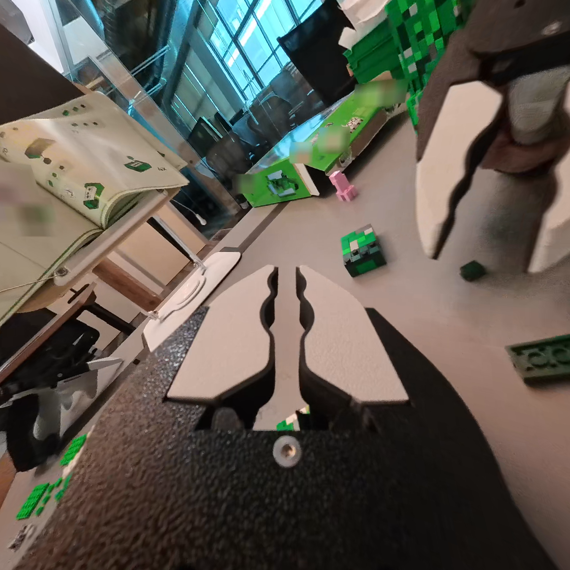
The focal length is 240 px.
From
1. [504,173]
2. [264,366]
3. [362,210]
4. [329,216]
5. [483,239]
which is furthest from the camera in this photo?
[329,216]

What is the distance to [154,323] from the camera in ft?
1.56

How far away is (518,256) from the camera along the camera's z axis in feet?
0.48

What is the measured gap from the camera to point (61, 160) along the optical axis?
0.32 meters

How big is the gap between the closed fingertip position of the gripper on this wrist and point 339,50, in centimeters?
156.8

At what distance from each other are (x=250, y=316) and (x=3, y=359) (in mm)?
2894

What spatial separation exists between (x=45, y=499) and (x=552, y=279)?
0.52 meters

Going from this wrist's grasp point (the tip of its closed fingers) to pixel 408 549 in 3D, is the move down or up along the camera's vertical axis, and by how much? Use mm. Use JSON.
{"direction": "down", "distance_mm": 51}

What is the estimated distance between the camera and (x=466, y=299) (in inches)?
5.85

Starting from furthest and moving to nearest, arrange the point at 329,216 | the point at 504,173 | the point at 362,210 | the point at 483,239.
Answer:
1. the point at 329,216
2. the point at 362,210
3. the point at 504,173
4. the point at 483,239

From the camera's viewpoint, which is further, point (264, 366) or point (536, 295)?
point (536, 295)

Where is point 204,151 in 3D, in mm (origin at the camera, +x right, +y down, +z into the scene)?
(-1616, -2682, 4795)

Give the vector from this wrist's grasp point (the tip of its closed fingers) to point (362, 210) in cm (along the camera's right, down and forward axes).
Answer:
(9.6, -8.3, 15.2)

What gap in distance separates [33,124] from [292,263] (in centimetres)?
41.1

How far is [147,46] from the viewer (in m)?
4.09

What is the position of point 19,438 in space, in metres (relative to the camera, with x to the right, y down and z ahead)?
(-0.363, 0.211, 0.328)

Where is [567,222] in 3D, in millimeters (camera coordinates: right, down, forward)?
(114, -25, 96)

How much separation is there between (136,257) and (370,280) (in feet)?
12.67

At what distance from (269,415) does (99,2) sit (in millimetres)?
5239

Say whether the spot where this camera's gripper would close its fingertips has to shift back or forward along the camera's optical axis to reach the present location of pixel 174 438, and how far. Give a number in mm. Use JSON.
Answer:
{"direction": "back", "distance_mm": 89}

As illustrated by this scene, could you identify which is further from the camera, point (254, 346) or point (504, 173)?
point (504, 173)

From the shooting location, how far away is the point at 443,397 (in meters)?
0.06

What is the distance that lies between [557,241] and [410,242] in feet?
0.37

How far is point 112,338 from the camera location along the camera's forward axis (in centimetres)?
330.5

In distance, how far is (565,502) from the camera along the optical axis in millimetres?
83

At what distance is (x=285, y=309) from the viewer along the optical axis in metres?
0.25
